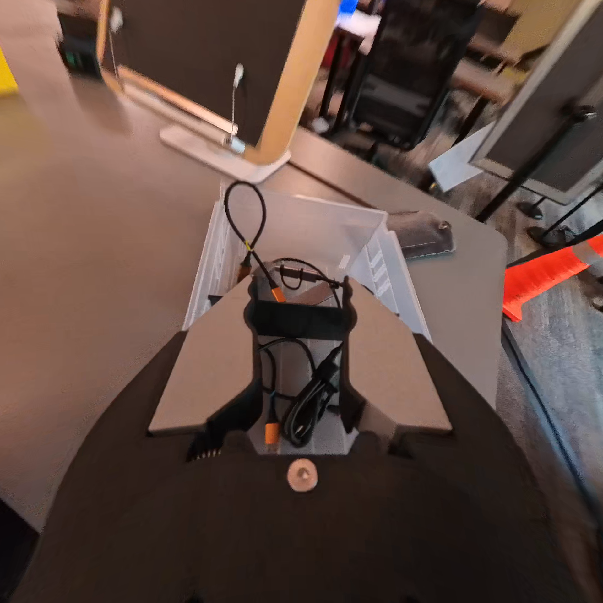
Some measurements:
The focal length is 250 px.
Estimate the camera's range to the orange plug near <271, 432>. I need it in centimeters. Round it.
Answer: Approximately 24 cm.
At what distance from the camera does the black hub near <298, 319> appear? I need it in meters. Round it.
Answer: Maybe 0.27 m.
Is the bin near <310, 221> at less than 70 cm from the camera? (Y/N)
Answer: Y
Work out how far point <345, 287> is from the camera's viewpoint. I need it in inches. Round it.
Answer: Approximately 5 in.
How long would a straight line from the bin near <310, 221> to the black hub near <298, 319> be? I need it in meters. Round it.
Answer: They're about 0.14 m apart.
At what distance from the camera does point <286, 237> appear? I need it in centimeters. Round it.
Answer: Around 35 cm.
